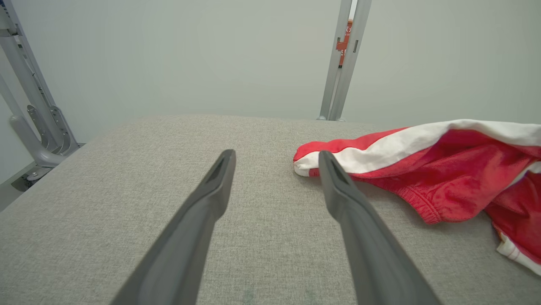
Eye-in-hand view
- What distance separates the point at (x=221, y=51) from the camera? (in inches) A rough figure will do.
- It's about 25 in away.
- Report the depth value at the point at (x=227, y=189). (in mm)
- Around 88 mm.
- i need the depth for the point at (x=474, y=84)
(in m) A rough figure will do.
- That's 0.68 m.
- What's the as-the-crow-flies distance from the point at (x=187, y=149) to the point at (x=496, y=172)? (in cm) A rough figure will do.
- Approximately 37 cm.
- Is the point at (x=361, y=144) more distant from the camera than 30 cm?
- nope
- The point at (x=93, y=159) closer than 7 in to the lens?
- nope
